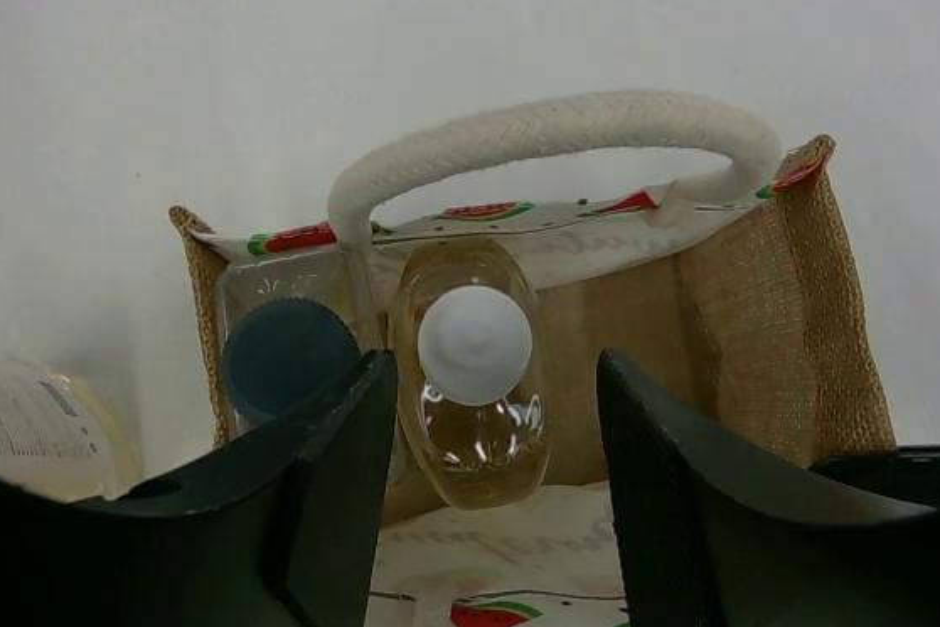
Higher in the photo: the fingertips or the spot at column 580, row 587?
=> the fingertips
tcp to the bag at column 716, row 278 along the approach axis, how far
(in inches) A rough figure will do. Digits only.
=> 5
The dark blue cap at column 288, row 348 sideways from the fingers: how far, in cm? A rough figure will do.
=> left 5
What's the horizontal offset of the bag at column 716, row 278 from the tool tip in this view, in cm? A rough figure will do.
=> right 10
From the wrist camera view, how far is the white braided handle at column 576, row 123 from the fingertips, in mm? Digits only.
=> 63
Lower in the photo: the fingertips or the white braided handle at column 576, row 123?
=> the fingertips
